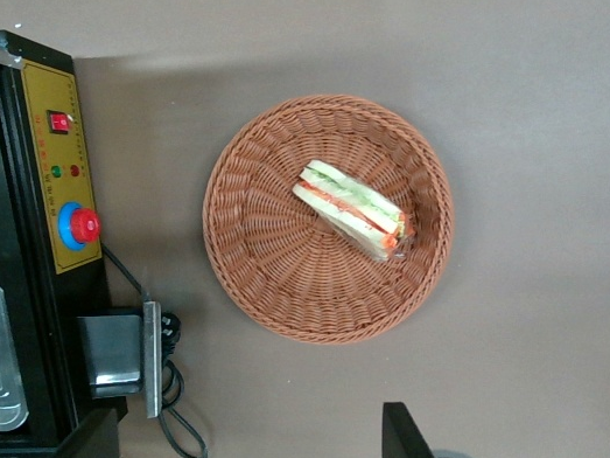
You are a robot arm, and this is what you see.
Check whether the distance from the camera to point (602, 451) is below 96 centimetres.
yes
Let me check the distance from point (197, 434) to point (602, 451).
56.6 centimetres
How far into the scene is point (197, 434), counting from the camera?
64.3 centimetres
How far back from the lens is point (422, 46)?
54.3 centimetres
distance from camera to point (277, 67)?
56.3 centimetres
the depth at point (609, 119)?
53.2 centimetres
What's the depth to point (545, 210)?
55.5 centimetres
